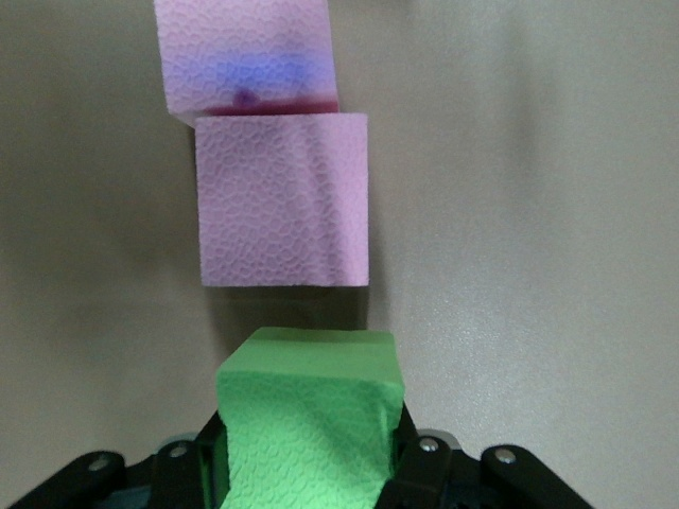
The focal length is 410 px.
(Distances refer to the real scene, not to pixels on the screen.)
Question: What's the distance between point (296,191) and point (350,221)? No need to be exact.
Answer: roughly 23 millimetres

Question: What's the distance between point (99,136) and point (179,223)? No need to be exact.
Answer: roughly 58 millimetres

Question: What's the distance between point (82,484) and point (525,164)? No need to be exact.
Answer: roughly 204 millimetres

